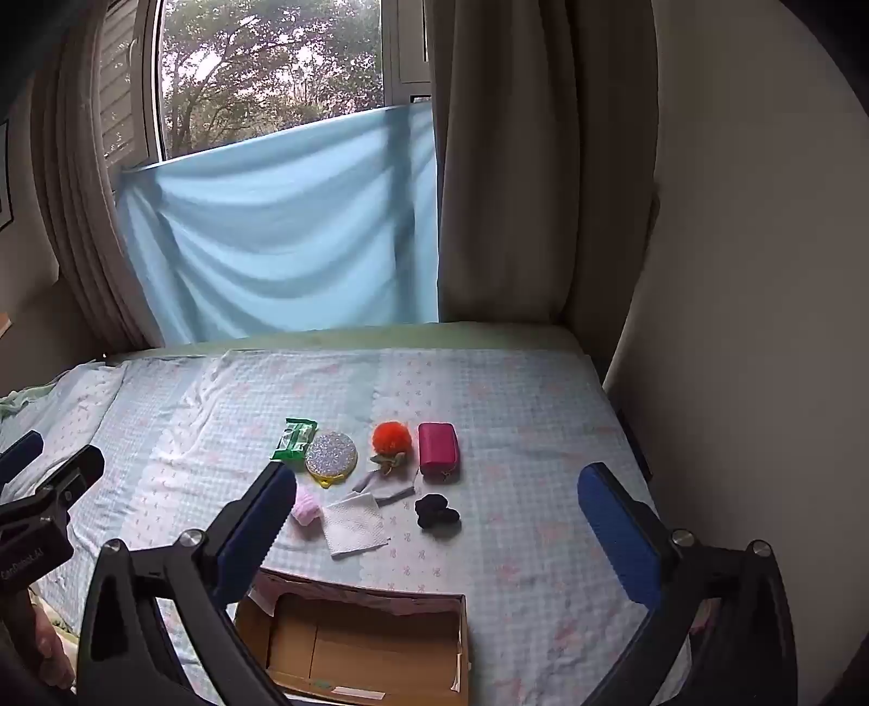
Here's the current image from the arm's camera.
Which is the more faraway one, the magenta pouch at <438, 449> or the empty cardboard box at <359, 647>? the magenta pouch
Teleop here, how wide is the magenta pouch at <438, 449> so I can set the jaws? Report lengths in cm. Roughly 7.3 cm.
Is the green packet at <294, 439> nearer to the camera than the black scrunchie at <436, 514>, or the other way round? The nearer one is the black scrunchie.
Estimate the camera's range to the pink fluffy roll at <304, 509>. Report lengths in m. The depth is 0.490 m.
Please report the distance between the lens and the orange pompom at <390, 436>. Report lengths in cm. 59.1 cm from the camera.
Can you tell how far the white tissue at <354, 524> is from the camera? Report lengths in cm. About 51.4 cm.
